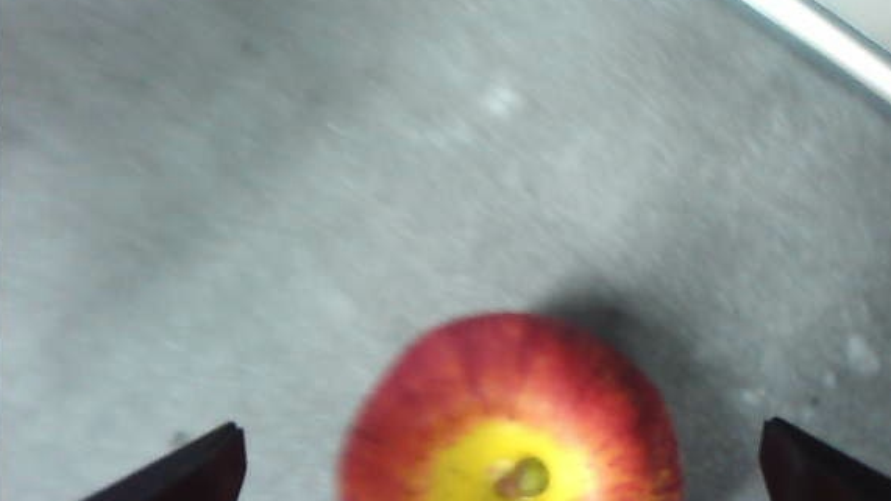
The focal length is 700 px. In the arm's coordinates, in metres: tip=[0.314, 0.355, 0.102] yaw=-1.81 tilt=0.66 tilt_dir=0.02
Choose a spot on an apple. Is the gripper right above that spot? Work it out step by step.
Apple: at (512, 467)
Going straight down, the gripper lands at: (511, 443)
Error right in the image ≈ 0.000 m
Error up in the image ≈ -0.004 m
Image right, in the arm's axes = (cos(yaw), sin(yaw)) = (cos(-1.81), sin(-1.81)) = (-0.237, -0.972)
Image up, in the arm's axes = (-sin(yaw), cos(yaw)) = (0.972, -0.237)
Move = error right · image right + error up · image up = 0.000 · (-0.237, -0.972) + (-0.004) · (0.972, -0.237) = (-0.004, 0.001) m
New position = tip + move = (0.314, 0.355) + (-0.004, 0.001) = (0.310, 0.356) m
Distance to move = √((-0.004)² + 0.001²) = 0.004 m
Lined up (within 0.02 m)? 0.004 < 0.02, so yes
